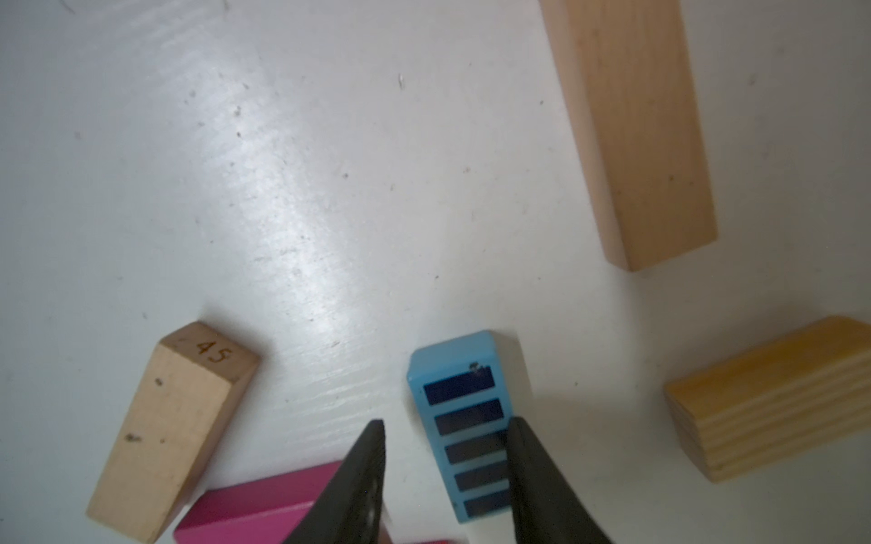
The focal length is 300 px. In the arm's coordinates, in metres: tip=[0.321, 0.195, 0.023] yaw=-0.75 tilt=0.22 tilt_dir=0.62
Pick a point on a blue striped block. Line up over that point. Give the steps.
Blue striped block: pixel (464, 424)
Where the gripper would land: (441, 438)
Error right in the picture: about 0.007 m
Error up in the picture: about 0.005 m
Picture right, in the arm's axes = (cos(yaw), sin(yaw)) = (cos(-0.75), sin(-0.75)) = (0.732, -0.682)
Picture up, in the arm's axes = (-sin(yaw), cos(yaw)) = (0.682, 0.732)
Move = error right * picture right + error up * picture up = 0.007 * (0.732, -0.682) + 0.005 * (0.682, 0.732) = (0.009, -0.001) m
New position = tip + move = (0.321, 0.195) + (0.009, -0.001) = (0.330, 0.194) m
Length of the move = sqrt(0.009^2 + (-0.001)^2) = 0.009 m
Lined up already (within 0.02 m)? 0.009 < 0.02, so yes
